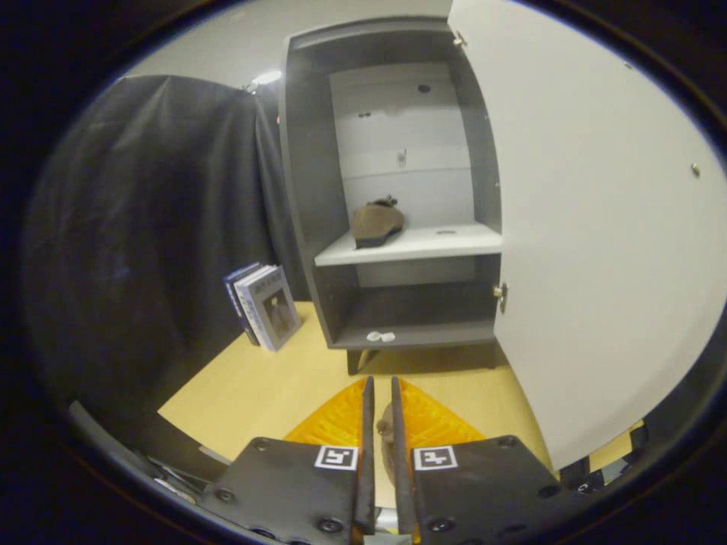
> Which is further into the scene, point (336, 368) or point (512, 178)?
Point (336, 368).
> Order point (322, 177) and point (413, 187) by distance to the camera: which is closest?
Point (322, 177).
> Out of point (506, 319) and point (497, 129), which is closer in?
Point (497, 129).
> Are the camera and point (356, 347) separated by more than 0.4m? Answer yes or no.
Yes.
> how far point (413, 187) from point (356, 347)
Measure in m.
0.478m.
